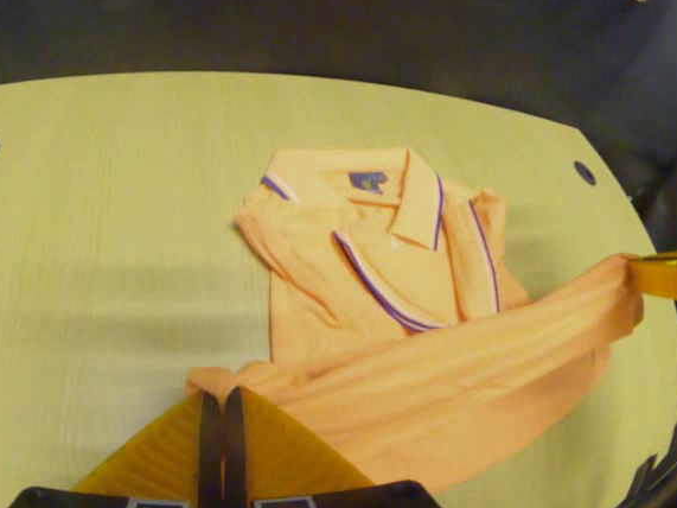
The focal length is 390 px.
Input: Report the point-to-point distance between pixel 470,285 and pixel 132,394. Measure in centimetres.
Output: 28.7
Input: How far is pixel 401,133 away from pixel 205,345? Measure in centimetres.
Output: 37.4
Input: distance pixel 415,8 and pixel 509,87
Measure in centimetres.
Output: 26.4
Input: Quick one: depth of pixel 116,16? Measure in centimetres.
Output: 29.3
